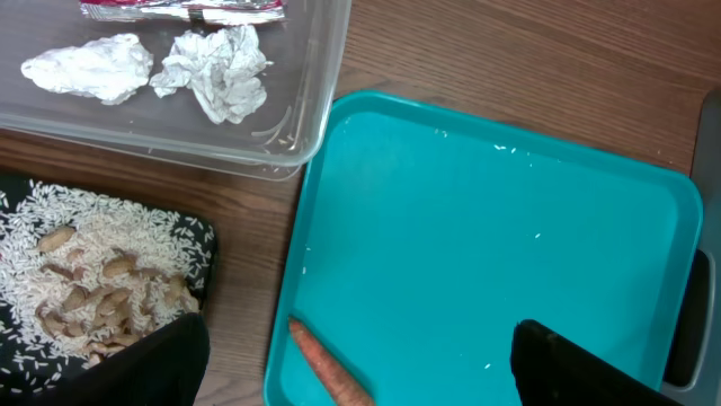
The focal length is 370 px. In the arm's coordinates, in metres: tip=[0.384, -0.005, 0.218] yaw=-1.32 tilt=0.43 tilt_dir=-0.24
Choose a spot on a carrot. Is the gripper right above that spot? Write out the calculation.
Carrot: at (344, 388)
Spot straight below the gripper: (305, 223)
Offset right in the image ≈ 0.030 m
Offset up in the image ≈ -0.139 m
Image right, in the arm's axes = (cos(yaw), sin(yaw)) = (cos(-1.32), sin(-1.32)) = (0.248, -0.969)
Image up, in the arm's axes = (-sin(yaw), cos(yaw)) = (0.969, 0.248)
Move = offset right * image right + offset up * image up = 0.030 * (0.248, -0.969) + (-0.139) * (0.969, 0.248) = (-0.127, -0.064) m
Goal = tip + move = (0.384, -0.005) + (-0.127, -0.064) = (0.257, -0.069) m
Distance to move = sqrt((-0.127)^2 + (-0.064)^2) = 0.142 m
Lined up (within 0.02 m)? 0.142 >= 0.02, so no
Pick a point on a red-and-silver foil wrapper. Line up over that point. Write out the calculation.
Red-and-silver foil wrapper: at (261, 16)
Spot straight below the gripper: (305, 223)
Offset right in the image ≈ -0.033 m
Offset up in the image ≈ 0.153 m
Image right, in the arm's axes = (cos(yaw), sin(yaw)) = (cos(-1.32), sin(-1.32)) = (0.248, -0.969)
Image up, in the arm's axes = (-sin(yaw), cos(yaw)) = (0.969, 0.248)
Move = offset right * image right + offset up * image up = -0.033 * (0.248, -0.969) + 0.153 * (0.969, 0.248) = (0.140, 0.070) m
Goal = tip + move = (0.384, -0.005) + (0.140, 0.070) = (0.524, 0.065) m
Distance to move = sqrt(0.140^2 + 0.070^2) = 0.157 m
Already lined up (within 0.02 m)? 0.157 >= 0.02, so no
